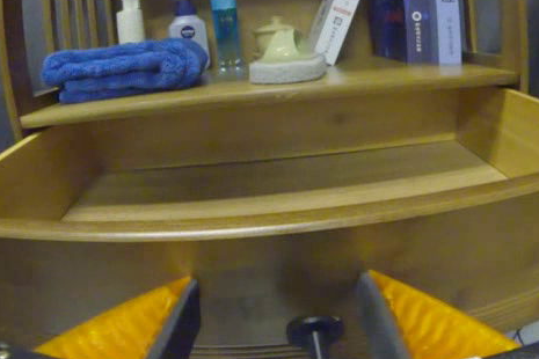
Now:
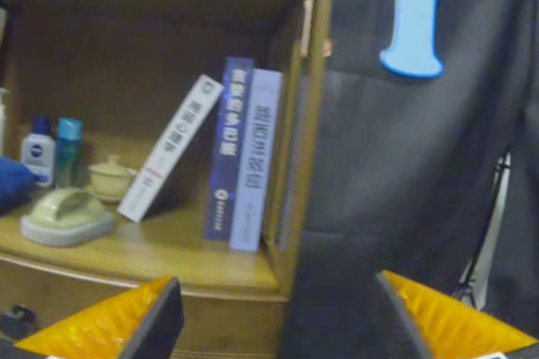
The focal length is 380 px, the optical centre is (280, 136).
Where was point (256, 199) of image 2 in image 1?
[454, 13]
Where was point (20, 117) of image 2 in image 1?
[149, 13]
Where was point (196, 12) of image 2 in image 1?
out of view
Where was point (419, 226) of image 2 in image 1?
[536, 66]
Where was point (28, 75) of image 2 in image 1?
out of view
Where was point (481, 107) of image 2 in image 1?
out of view
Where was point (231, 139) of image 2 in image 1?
out of view
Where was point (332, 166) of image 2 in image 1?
hidden
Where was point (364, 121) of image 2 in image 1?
out of view
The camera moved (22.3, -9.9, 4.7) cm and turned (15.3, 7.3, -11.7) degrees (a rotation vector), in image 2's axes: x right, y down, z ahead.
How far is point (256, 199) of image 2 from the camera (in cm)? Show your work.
Match in image 1: (454, 13)
Lens distortion: too large to triangulate
Depth by eye ≈ 45.8 cm
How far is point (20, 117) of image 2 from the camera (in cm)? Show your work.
Match in image 1: (149, 13)
Lens distortion: too large to triangulate
Depth by eye ≈ 61.5 cm
